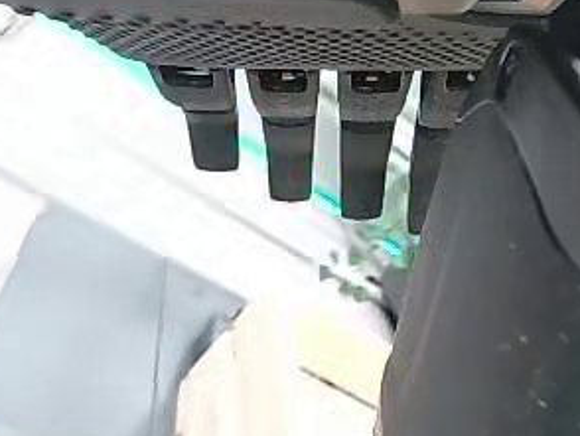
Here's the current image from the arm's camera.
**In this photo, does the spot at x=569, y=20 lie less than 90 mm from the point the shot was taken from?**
yes

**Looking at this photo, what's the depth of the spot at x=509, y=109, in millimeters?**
roughly 63 mm

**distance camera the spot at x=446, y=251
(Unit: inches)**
roughly 2.9 in

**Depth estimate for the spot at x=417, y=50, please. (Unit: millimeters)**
roughly 76 mm

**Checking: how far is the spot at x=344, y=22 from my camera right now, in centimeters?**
roughly 6.5 cm

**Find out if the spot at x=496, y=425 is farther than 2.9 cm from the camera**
yes

